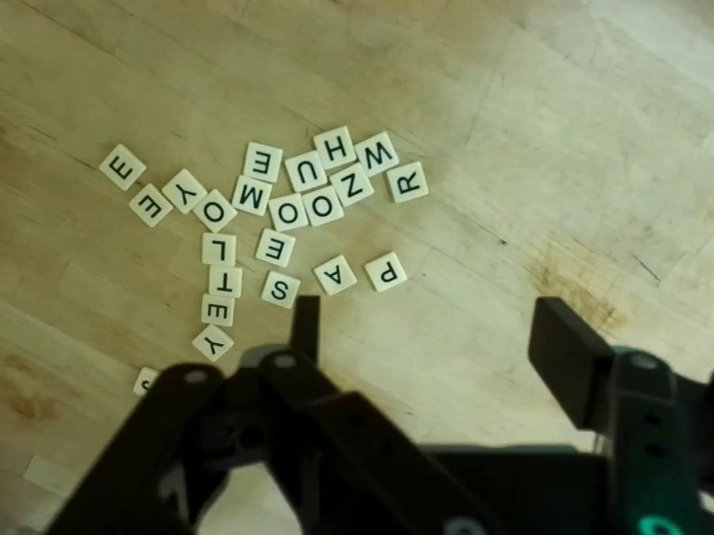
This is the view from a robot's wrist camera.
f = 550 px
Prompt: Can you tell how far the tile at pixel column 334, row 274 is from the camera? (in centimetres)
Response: 31.3 centimetres

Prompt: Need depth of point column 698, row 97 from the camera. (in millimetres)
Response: 287 millimetres

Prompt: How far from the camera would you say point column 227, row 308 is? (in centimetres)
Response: 31.8 centimetres

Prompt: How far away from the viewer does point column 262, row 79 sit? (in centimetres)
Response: 28.2 centimetres

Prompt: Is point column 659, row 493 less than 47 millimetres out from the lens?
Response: No

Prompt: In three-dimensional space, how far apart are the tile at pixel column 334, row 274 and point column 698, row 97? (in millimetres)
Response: 208 millimetres

